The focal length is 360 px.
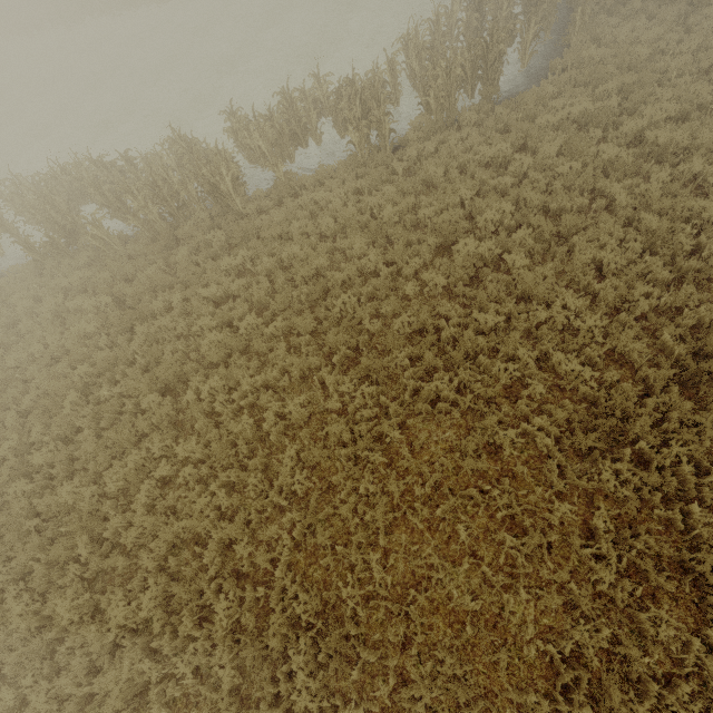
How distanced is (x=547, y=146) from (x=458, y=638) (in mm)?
11440

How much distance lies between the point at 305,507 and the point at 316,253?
20.6 ft

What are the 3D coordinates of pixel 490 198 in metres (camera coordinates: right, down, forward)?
(3.59, -4.21, 9.52)

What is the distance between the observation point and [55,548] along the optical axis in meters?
6.91

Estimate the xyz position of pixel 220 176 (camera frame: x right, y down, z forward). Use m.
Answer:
(-4.01, -5.29, 10.48)

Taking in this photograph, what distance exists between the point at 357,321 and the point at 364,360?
1.22 meters

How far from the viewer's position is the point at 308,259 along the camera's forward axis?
10.1 metres

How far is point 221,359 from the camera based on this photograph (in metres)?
8.85

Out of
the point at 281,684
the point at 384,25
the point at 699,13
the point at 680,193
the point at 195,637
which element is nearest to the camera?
the point at 281,684

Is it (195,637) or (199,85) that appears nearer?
(195,637)

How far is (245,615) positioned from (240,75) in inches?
937

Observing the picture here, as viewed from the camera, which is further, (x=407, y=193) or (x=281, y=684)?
(x=407, y=193)

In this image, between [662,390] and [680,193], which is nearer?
[662,390]

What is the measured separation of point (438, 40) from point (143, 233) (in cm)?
1288

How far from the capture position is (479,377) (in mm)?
7203

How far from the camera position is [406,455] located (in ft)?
22.9

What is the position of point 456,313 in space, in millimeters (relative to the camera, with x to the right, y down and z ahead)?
(2292, -986, 8195)

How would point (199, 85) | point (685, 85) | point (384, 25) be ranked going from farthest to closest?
1. point (199, 85)
2. point (384, 25)
3. point (685, 85)

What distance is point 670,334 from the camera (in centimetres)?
681

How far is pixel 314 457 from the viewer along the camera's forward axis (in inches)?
288

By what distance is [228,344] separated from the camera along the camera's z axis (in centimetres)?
921

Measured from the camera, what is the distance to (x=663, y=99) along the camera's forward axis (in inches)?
377
